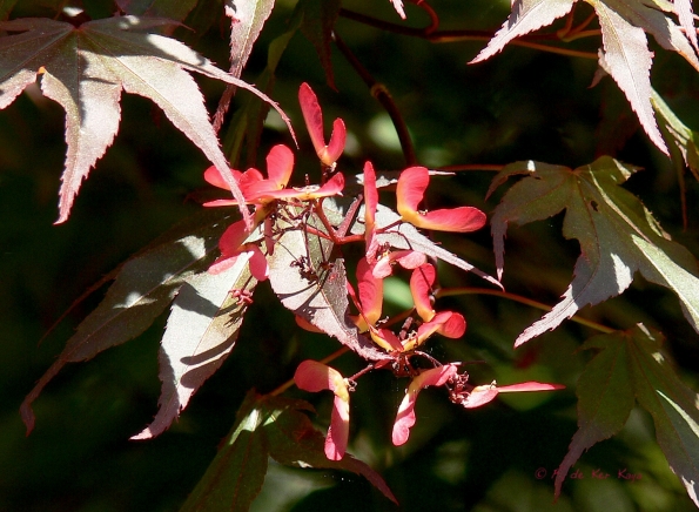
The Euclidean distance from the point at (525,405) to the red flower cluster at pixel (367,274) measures 0.135 m.
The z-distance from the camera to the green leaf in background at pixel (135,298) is 0.246 m.
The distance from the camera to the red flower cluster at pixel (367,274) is 0.241 m.
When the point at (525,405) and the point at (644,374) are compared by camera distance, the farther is the point at (525,405).
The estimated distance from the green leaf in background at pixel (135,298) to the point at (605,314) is 0.177 m.
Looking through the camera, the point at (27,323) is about 0.331 m away.
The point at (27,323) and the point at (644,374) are 0.180 m apart.
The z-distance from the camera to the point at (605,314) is 0.363 m.
